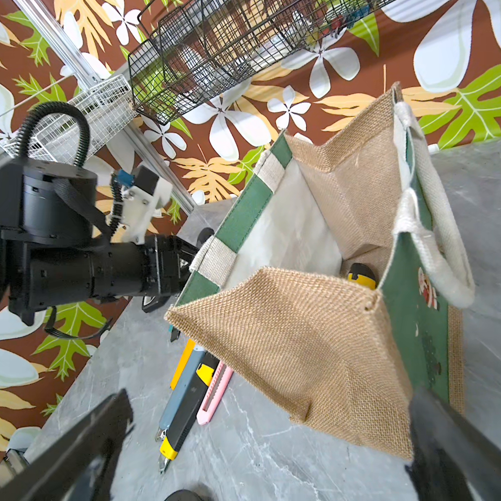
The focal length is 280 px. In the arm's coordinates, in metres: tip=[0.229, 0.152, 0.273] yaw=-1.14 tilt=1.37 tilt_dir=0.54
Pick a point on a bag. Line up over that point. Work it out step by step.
Bag: pixel (285, 338)
Where the gripper would land: below the picture
Offset right in the picture ≈ -0.037 m
Offset up in the picture ≈ 0.099 m
Picture right, in the arm's axes = (cos(yaw), sin(yaw)) = (cos(-1.14), sin(-1.14)) = (0.418, -0.909)
Picture up, in the arm's axes = (-sin(yaw), cos(yaw)) = (0.909, 0.418)
Move = offset right × picture right + offset up × picture up = -0.037 × (0.418, -0.909) + 0.099 × (0.909, 0.418) = (0.075, 0.075) m
Goal = tip + move = (0.229, 0.152) + (0.075, 0.075) = (0.304, 0.227) m
Length of the move = √(0.075² + 0.075²) = 0.106 m
Lined up to begin with (within 0.02 m)? 0.106 ≥ 0.02, so no
